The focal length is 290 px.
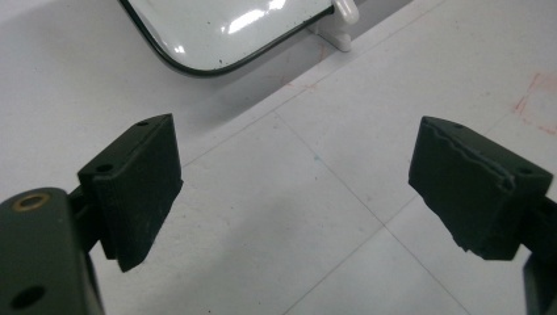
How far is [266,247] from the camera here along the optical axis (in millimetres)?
141

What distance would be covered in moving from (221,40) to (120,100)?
8.7 cm

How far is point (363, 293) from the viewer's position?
0.424 feet

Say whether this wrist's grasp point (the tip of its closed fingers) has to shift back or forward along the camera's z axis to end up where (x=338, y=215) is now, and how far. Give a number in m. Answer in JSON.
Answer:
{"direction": "forward", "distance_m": 0.040}

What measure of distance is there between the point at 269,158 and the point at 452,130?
9.9 centimetres

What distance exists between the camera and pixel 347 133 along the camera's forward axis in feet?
0.561

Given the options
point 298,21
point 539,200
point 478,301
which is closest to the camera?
point 539,200

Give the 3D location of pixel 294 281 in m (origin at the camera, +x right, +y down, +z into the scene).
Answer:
(0.008, 0.058, 0.133)

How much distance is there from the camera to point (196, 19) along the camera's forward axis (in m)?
0.148

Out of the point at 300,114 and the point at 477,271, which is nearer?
the point at 477,271

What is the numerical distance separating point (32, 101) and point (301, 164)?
18.9 cm

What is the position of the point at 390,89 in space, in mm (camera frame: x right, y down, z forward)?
(73, -44, 186)

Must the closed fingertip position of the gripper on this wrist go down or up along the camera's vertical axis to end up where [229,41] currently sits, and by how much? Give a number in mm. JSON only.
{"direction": "up", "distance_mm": 59}

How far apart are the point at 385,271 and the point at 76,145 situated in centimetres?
19.0

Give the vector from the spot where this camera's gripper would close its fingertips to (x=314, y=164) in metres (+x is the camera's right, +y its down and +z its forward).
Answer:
(0.016, 0.009, 0.054)

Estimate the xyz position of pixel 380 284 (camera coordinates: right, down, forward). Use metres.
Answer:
(0.047, 0.058, 0.131)

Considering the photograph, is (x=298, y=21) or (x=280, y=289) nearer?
(x=280, y=289)

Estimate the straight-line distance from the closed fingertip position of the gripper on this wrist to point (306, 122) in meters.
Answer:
0.071

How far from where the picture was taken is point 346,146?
0.167 meters

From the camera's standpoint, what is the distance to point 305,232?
14.4cm

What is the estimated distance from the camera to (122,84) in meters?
0.197

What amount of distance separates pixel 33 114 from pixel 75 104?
0.027 metres

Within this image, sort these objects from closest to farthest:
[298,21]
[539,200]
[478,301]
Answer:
[539,200] → [478,301] → [298,21]

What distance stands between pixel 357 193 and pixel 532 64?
0.520ft

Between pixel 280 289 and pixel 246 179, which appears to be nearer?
pixel 280 289

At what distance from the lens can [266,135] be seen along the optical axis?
17.2 centimetres

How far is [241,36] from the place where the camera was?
6.23 inches
